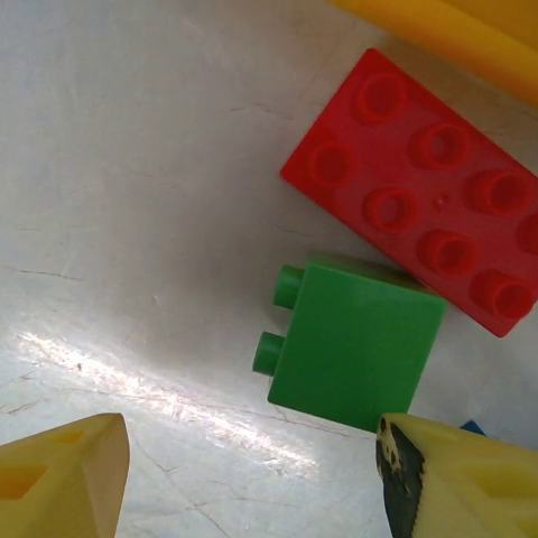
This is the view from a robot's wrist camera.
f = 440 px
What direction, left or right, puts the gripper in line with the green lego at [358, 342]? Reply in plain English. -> Right, no doubt.
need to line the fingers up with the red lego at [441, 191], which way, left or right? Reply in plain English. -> Going by the photo, right.
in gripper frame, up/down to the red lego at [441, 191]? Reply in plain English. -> That's 1.8 in up, gripper frame.
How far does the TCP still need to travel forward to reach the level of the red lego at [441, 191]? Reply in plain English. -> 0.9 in more.
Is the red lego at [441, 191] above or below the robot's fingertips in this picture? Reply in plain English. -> The red lego at [441, 191] appears above the robot's fingertips in the picture.
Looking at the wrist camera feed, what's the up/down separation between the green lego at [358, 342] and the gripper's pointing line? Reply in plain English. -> That's 0.6 in up, gripper frame.
